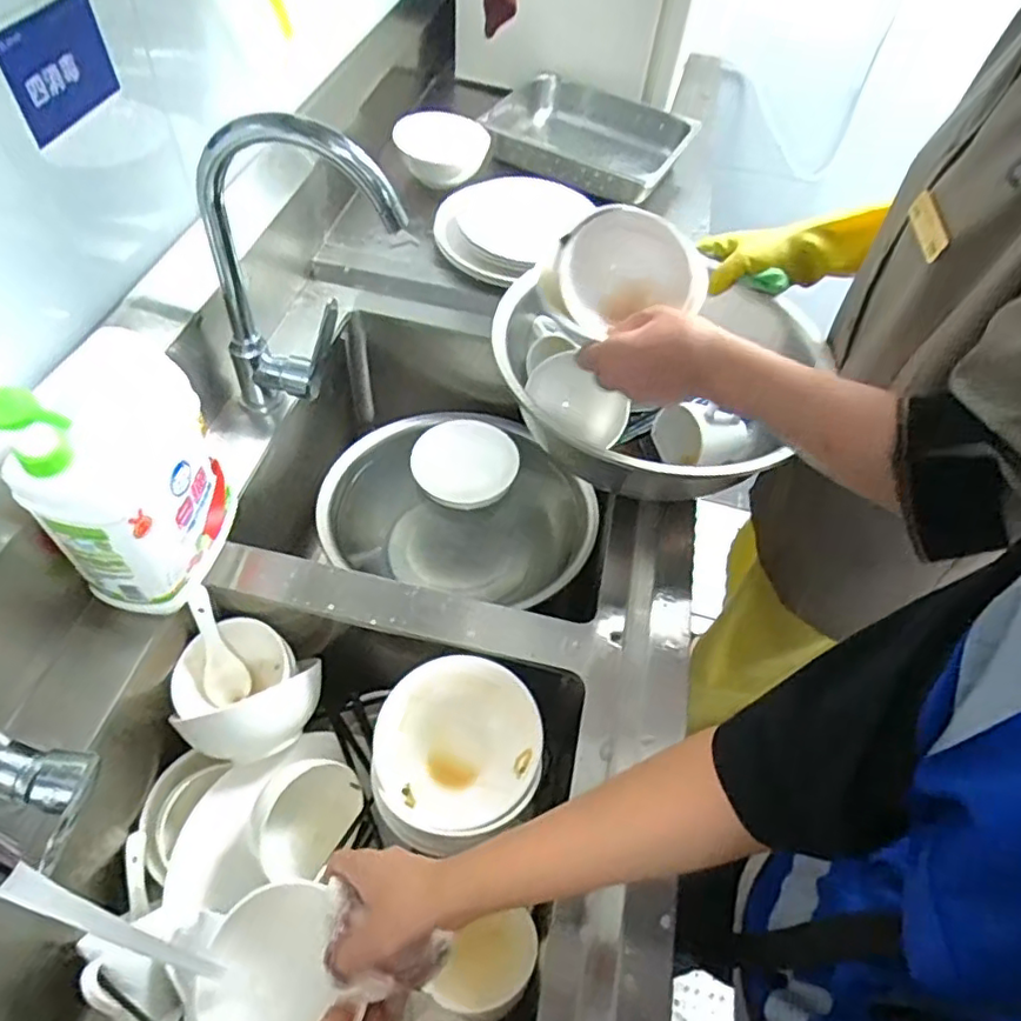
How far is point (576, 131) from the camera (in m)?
1.131
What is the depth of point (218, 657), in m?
0.660
